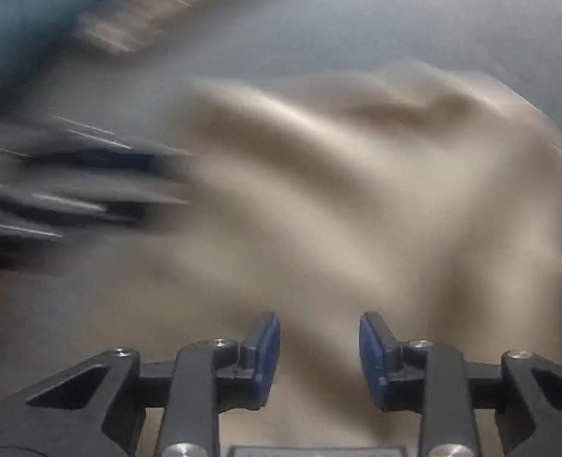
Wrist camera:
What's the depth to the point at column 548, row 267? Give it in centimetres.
13.6
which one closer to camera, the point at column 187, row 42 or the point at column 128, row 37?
point at column 187, row 42
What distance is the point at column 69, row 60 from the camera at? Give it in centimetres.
72.2
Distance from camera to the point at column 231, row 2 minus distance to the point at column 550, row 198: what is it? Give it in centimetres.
37.3
